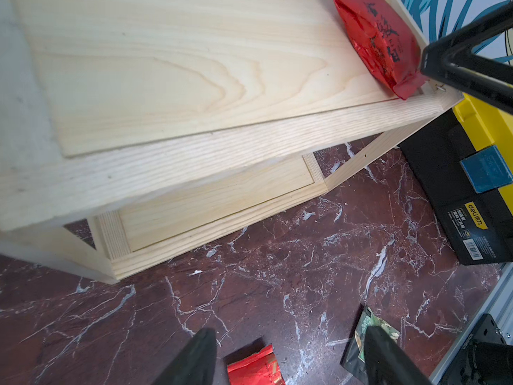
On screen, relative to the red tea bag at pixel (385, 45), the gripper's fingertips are lower.
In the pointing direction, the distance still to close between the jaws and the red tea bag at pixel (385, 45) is 144 millimeters.
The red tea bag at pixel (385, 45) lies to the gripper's right.
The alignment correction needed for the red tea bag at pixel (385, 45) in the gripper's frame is 71 millimeters right and 106 millimeters up.
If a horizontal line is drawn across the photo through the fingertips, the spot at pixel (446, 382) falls below it.
